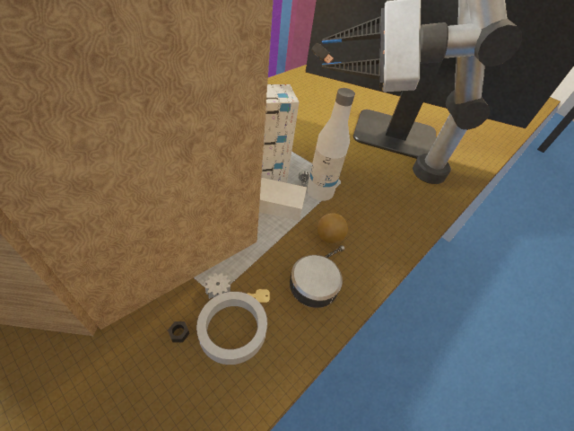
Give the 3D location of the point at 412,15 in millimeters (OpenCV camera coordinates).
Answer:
(206, -328, 528)

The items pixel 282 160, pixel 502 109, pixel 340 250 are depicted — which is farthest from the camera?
pixel 502 109

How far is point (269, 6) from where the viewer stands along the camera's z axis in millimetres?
310

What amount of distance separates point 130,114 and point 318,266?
1.185ft

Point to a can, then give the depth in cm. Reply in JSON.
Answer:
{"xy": [315, 281], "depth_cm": 51.8}

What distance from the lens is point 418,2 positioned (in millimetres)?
527

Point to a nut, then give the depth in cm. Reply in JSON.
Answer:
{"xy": [178, 326], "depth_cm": 47.5}

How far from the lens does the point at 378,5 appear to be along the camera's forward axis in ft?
2.266

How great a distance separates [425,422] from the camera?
118.7 centimetres

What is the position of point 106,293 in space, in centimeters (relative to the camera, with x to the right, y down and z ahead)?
(-23.8, 10.2, 42.3)

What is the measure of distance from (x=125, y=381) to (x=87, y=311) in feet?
0.347

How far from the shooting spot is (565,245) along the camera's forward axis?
186.7 centimetres

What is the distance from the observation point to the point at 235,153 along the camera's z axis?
1.345ft

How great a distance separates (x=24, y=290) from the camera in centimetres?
36.2

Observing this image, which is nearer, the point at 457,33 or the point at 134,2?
the point at 134,2

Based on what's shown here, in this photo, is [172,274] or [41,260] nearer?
[41,260]

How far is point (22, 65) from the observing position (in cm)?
22.1

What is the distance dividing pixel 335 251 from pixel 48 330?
462 millimetres

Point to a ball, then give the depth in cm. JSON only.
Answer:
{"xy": [332, 228], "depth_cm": 57.7}

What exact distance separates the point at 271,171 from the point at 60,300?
0.419 m
